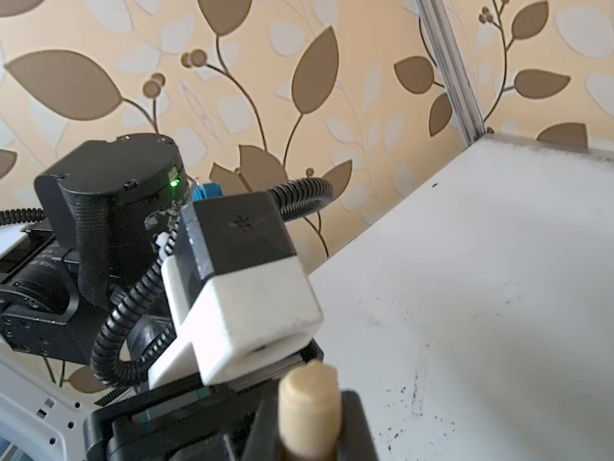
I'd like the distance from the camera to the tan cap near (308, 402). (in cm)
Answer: 7.7 cm
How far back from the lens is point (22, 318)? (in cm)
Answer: 22.4 cm
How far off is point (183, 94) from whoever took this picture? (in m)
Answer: 0.637 m
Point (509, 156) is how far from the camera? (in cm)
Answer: 69.1 cm
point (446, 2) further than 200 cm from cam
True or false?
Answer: false
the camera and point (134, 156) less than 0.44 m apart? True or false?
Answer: true
